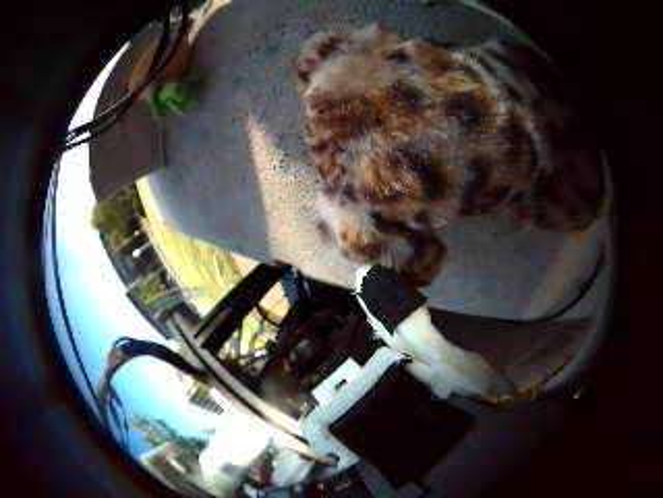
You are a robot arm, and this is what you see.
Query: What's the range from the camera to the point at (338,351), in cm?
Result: 19.4 centimeters
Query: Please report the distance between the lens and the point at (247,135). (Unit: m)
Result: 0.104 meters
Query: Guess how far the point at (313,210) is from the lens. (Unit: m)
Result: 0.123 meters
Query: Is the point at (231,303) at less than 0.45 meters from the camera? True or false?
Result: true
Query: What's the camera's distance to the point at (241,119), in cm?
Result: 9.6 centimeters
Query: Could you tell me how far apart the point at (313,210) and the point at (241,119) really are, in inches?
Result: 4.0 inches
